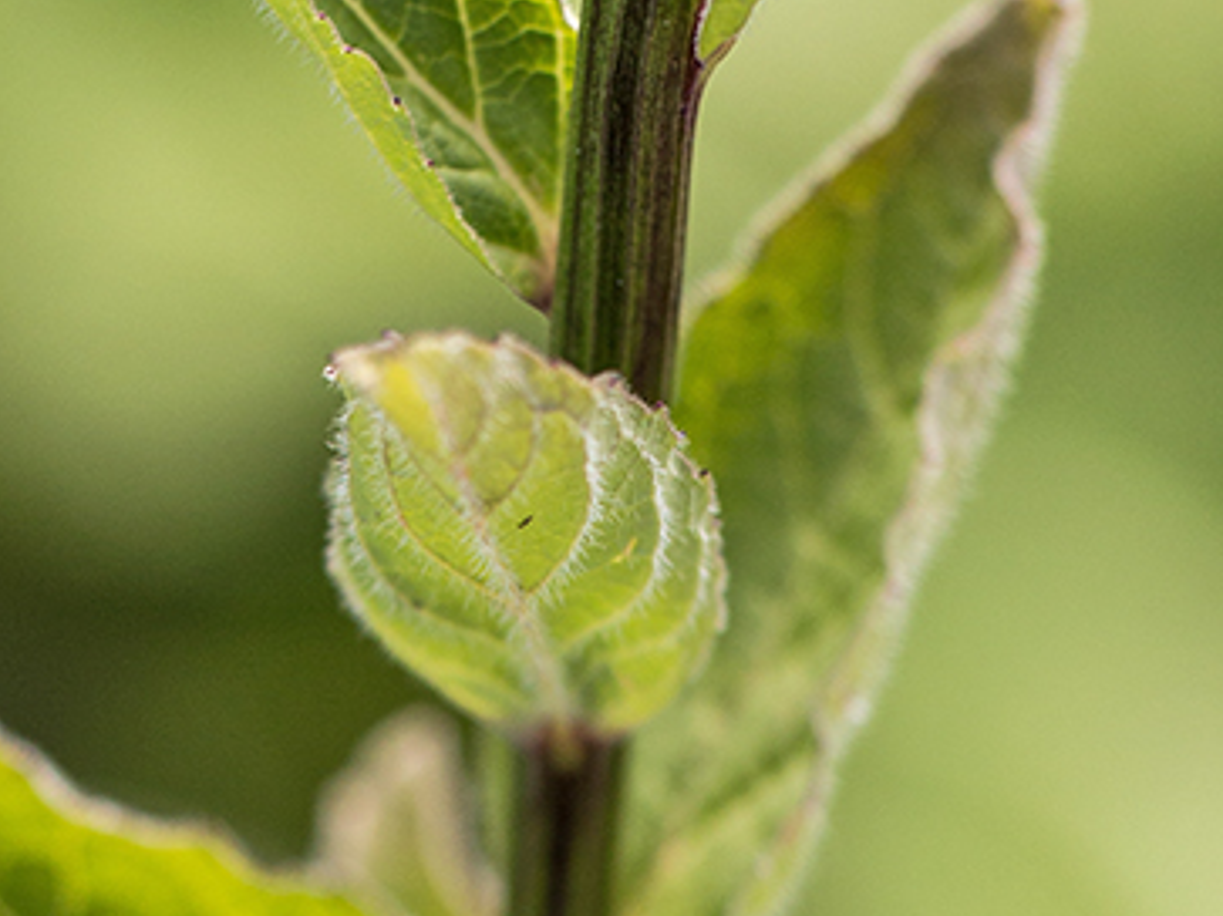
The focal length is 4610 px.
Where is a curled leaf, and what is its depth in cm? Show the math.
Pixel: (520, 533)
Edge pixels: (341, 355), (678, 688)
Span in pixels = √((678 − 341)² + (688 − 355)²) = 474 px
Physical span ≈ 1.9 cm
Distance from the camera = focal length × physical span / span in pixels = 4610 × 1.9 / 474 = 18.5 cm
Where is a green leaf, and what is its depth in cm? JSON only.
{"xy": [833, 466], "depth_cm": 21.3}
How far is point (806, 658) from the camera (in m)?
0.212
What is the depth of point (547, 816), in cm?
19.7
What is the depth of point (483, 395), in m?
0.173
